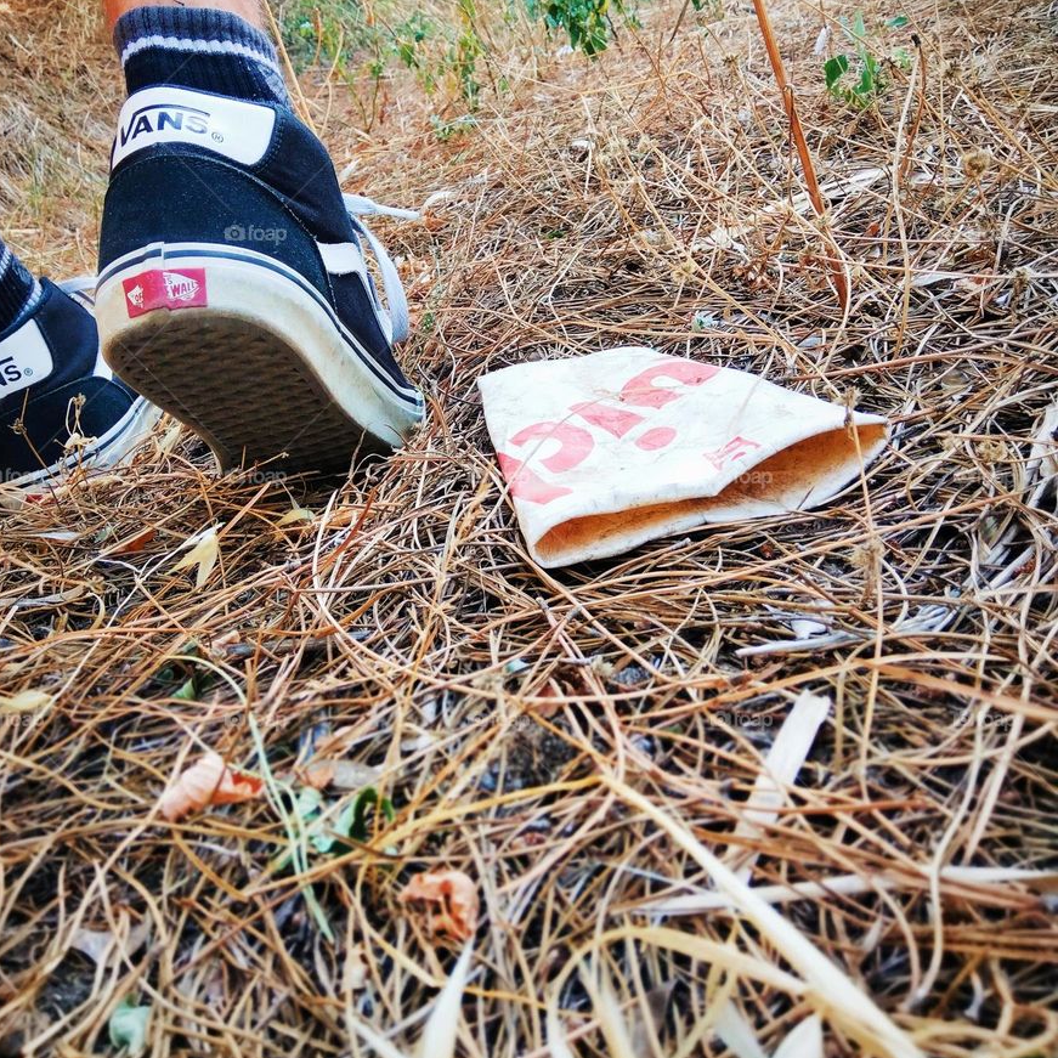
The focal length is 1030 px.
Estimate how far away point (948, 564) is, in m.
0.37
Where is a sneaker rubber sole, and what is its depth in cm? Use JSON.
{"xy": [247, 360], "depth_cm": 43.0}
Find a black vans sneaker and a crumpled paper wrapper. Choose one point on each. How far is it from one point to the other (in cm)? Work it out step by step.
Black vans sneaker: pixel (247, 284), depth ≈ 41.3 cm
Crumpled paper wrapper: pixel (660, 450), depth ≈ 43.7 cm
Difference across the image ≈ 18.3 cm
Depth difference = 43.7 − 41.3 = 2.4 cm
Distance = √(difference across the image² + depth difference²) = √(18.3² + 2.4²) = 18.5 cm
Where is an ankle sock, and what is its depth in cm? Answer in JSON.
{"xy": [198, 54], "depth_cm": 43.9}
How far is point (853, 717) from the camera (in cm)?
32.4
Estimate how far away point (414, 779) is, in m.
0.33
